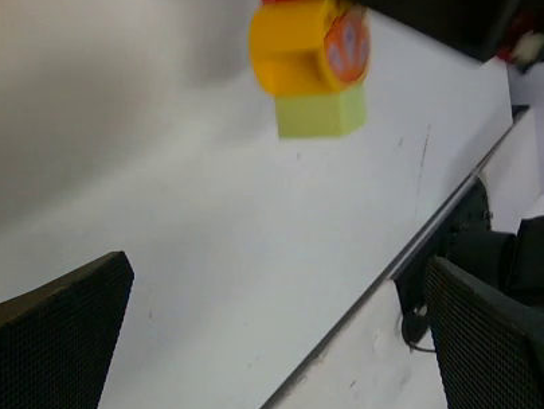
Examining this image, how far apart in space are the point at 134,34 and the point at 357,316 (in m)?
0.275

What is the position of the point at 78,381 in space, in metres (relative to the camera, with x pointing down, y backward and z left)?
(0.040, -0.120, 0.044)

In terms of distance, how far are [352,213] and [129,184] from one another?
203 mm

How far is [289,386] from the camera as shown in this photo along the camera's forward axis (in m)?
0.378

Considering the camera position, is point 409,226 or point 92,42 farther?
point 409,226

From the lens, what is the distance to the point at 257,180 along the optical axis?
1.129 feet

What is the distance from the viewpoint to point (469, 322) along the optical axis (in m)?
0.111

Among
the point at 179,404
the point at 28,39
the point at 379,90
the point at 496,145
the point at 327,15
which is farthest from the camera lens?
the point at 496,145

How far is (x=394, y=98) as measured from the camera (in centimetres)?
45.9

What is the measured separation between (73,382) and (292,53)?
0.144 meters

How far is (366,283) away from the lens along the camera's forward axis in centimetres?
44.2

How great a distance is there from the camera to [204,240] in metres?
0.316

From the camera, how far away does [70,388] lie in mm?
116

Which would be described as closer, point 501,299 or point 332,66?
point 501,299

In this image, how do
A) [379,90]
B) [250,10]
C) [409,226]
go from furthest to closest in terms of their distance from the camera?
[409,226] > [379,90] > [250,10]

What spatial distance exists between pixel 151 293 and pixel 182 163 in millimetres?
74

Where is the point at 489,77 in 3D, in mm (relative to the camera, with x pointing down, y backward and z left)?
(-151, -610, -259)

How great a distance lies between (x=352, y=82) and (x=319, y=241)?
0.189 meters

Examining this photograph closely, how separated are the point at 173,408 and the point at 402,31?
1.179 ft

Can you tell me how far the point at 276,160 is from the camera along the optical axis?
357 mm

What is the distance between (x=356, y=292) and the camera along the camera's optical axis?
43.3 centimetres

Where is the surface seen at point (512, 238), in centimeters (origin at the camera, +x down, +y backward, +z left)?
(3.2, -48.4, -22.7)

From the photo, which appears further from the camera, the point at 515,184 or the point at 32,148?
the point at 515,184
